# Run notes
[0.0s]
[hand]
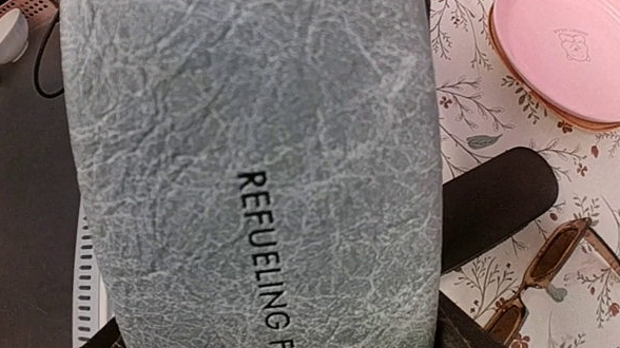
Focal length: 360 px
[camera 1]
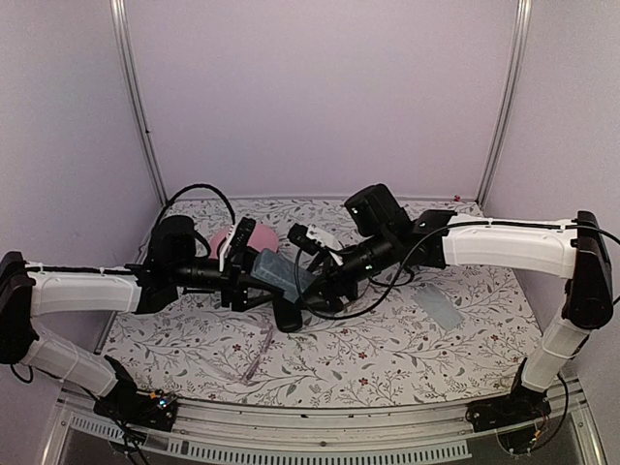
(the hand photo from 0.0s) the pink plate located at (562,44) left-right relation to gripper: right
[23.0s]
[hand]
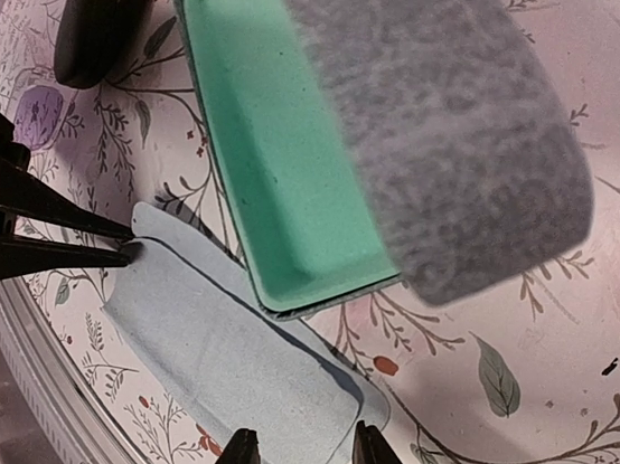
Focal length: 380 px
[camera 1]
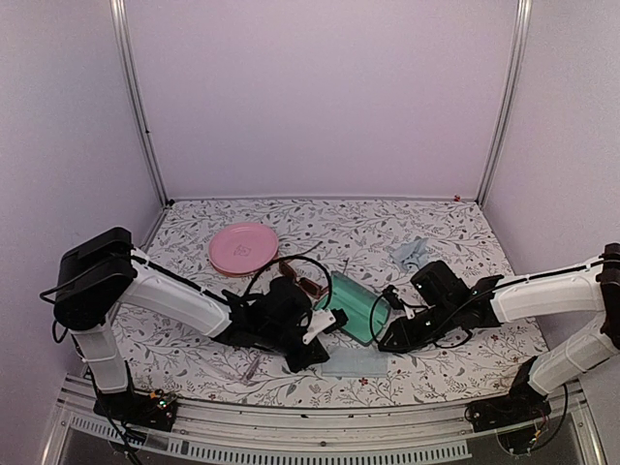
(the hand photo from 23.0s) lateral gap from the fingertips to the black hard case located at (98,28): left: 102 millimetres
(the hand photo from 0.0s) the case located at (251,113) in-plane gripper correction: left: 6 millimetres, then up: 65 millimetres
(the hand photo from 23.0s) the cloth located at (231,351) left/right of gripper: left
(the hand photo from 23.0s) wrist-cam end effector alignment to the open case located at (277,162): left: 9 millimetres, then up: 59 millimetres
